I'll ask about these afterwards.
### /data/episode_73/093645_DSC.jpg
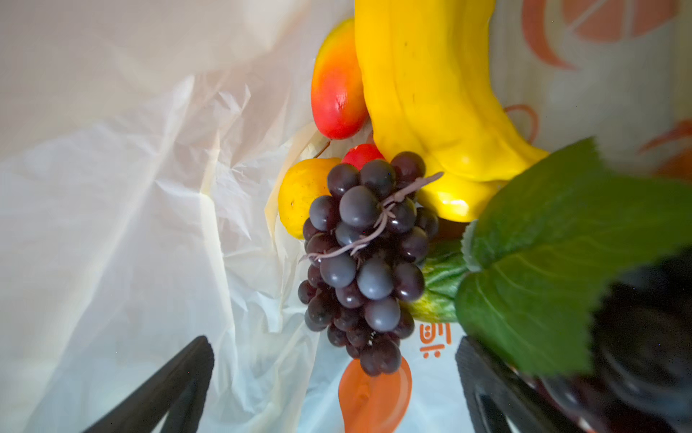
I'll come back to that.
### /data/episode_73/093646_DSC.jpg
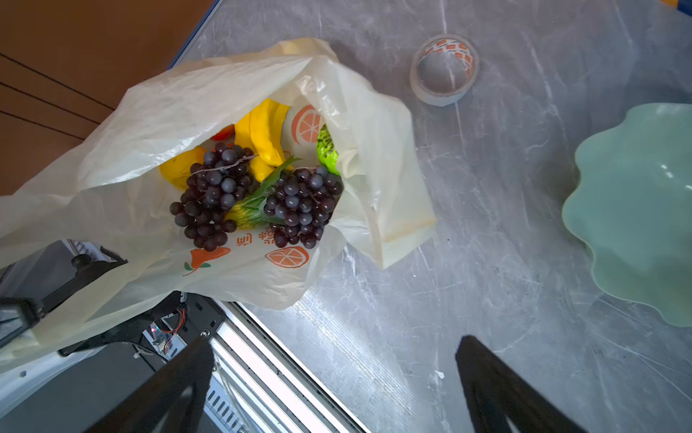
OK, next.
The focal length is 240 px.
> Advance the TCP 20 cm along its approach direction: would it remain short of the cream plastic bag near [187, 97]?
No
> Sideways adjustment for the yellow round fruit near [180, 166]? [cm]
Around 22.5 cm left.
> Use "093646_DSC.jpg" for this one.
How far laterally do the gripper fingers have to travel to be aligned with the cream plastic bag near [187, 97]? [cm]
Looks like 11.7 cm left.
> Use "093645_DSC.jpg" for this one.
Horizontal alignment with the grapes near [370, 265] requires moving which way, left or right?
Should be right.
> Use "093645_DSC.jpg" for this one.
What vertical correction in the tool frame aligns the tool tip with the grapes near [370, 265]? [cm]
Target offset 1.1 cm up.
